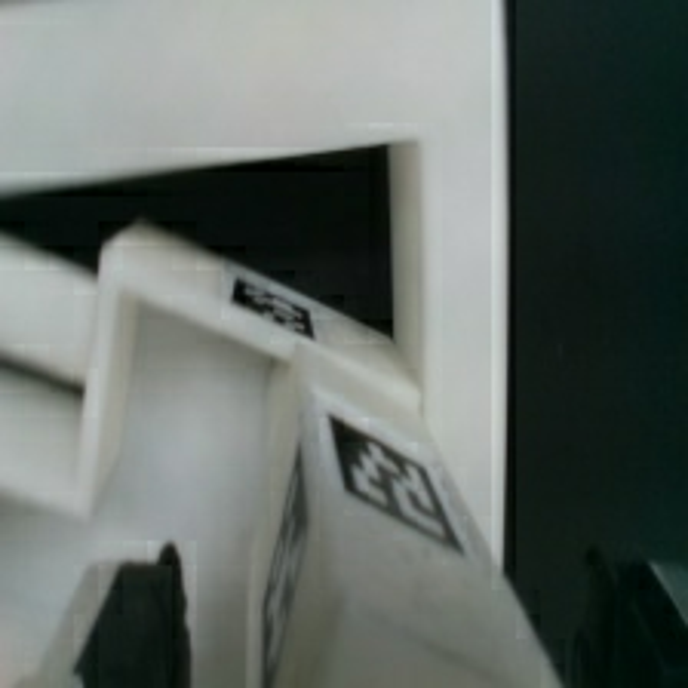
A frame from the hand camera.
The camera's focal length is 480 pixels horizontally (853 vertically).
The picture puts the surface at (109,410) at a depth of 11 centimetres.
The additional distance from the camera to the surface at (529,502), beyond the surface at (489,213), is 5 centimetres.
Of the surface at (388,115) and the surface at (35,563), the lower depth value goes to the surface at (388,115).
